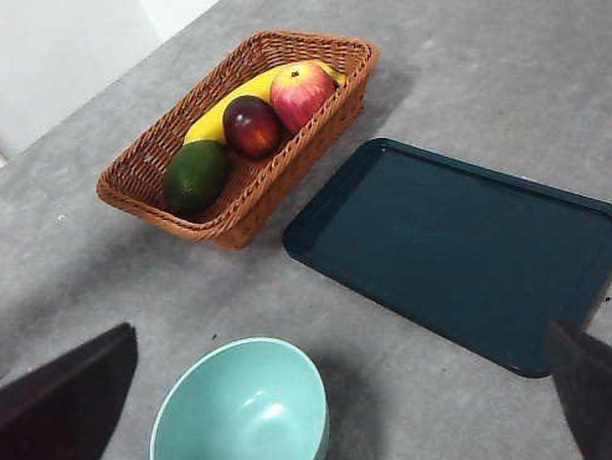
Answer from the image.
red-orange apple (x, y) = (302, 95)
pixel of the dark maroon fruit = (252, 126)
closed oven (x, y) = No closed oven in this image.
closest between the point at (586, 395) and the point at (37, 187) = point at (586, 395)
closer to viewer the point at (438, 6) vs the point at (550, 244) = point at (550, 244)
